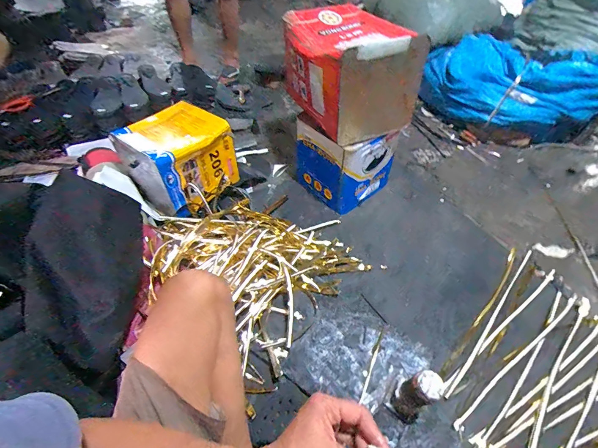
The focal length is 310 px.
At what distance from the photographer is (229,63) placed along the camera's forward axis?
1532 millimetres

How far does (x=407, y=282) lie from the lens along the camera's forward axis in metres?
0.867

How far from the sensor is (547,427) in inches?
25.48

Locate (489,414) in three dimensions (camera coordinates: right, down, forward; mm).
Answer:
(403, 403, 667)

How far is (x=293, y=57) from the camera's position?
2.859ft

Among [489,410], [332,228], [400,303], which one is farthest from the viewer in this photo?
[332,228]

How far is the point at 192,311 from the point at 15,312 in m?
0.519

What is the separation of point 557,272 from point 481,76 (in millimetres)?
718

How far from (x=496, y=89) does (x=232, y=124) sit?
981 mm

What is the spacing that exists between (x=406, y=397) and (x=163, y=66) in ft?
6.857

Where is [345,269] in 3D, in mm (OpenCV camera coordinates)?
(128, 127, 872)

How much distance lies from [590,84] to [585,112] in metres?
0.093

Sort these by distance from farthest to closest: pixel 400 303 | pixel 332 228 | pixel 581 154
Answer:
pixel 581 154, pixel 332 228, pixel 400 303

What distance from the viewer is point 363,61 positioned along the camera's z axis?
2.284ft

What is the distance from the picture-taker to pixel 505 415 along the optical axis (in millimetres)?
667

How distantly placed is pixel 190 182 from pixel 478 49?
115.1cm

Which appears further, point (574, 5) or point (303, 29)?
point (574, 5)

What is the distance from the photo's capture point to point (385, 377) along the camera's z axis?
71.8cm

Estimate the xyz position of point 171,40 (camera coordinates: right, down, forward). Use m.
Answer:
(-0.792, -1.139, 1.956)

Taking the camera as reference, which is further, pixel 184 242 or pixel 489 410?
pixel 184 242

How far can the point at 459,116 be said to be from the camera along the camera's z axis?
4.105 ft

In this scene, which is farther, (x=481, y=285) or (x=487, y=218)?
(x=487, y=218)

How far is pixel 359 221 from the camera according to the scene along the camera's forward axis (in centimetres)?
100.8
